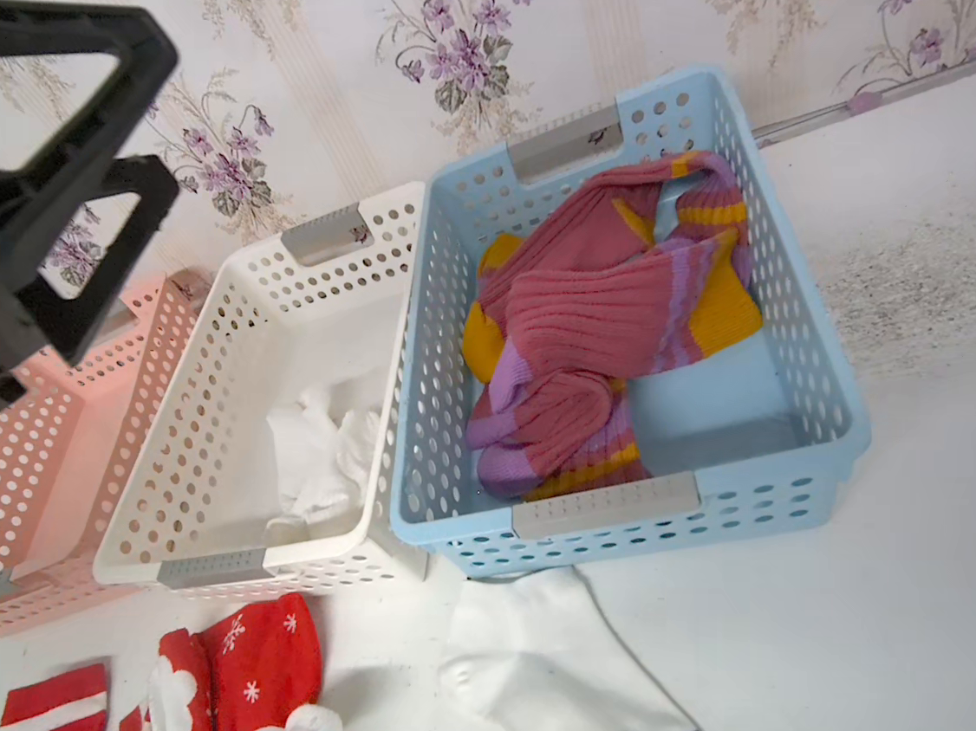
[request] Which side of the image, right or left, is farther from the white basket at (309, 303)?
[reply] right
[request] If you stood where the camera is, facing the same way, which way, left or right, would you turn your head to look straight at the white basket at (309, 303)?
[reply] left
